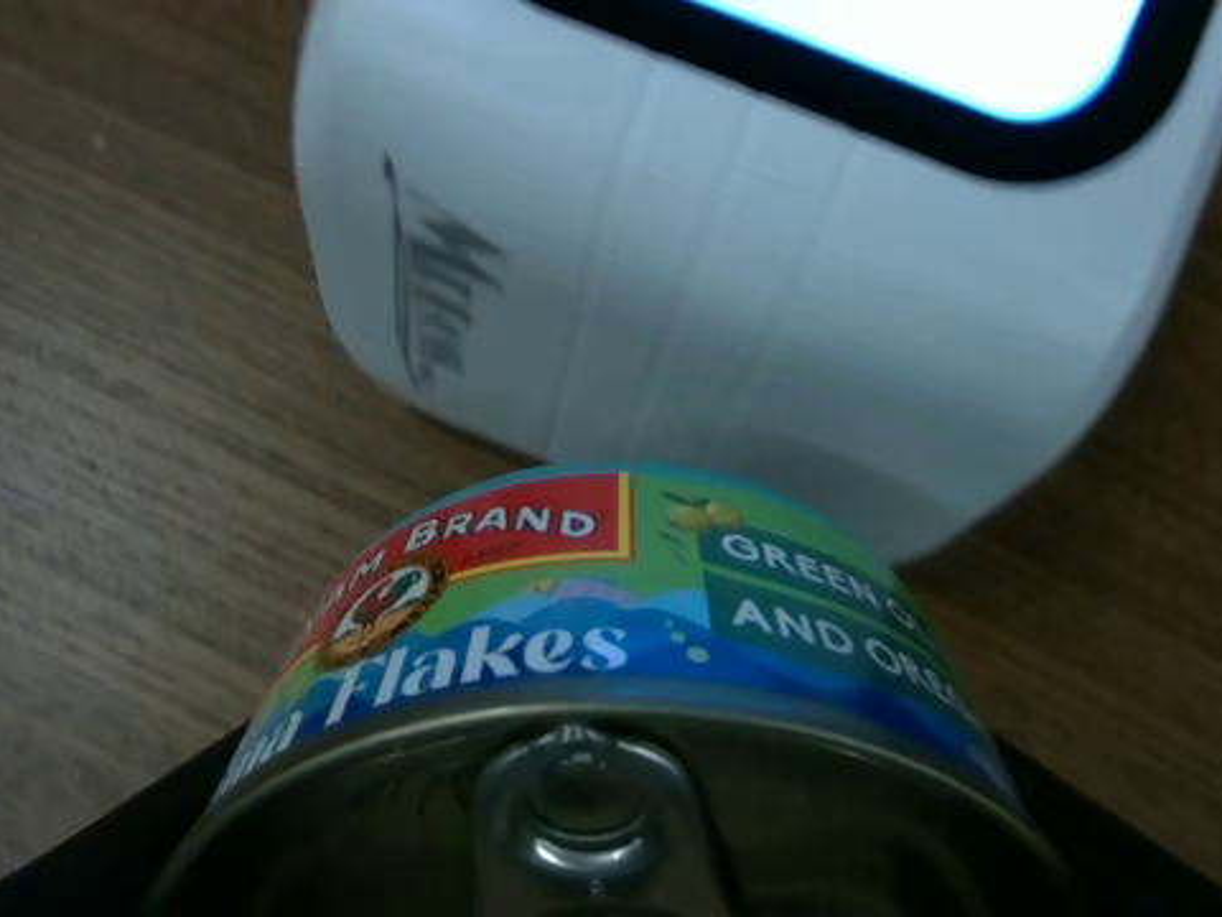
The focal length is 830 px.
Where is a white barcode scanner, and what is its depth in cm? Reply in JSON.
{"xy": [757, 233], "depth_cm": 7.8}
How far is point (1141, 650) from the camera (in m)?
0.135
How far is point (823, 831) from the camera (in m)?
0.064
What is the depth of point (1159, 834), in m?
0.126
